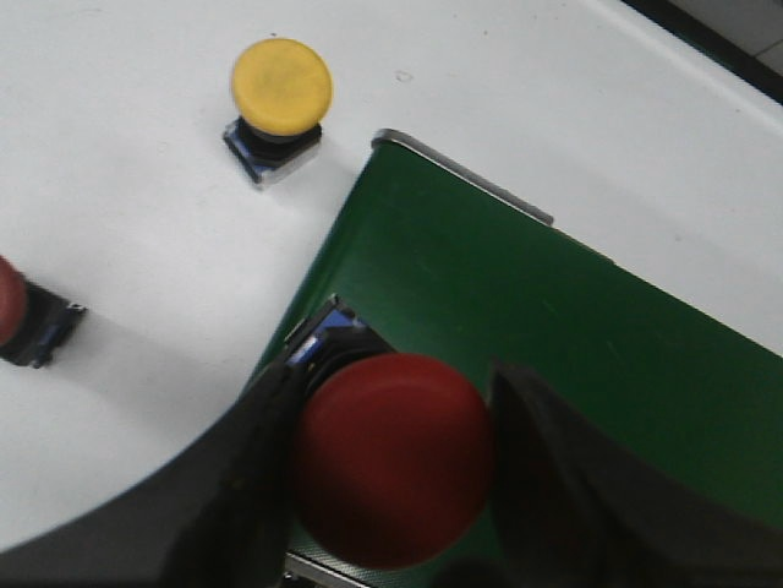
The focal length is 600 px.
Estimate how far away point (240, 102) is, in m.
0.224
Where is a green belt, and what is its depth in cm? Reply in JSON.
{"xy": [551, 331], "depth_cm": 24.1}
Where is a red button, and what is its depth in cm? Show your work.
Position in the image: (393, 472)
Edge pixels: (294, 443), (490, 478)
Size in pixels = sqrt((490 - 294)^2 + (478 - 443)^2) = 199 px
Actual size: about 3.6 cm
Depth = focal length * actual size / size in pixels = 600 * 3.6 / 199 = 10.9 cm
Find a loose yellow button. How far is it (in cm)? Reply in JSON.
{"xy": [280, 92], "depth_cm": 22.7}
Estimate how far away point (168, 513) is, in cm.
6.9
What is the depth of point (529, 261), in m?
0.244
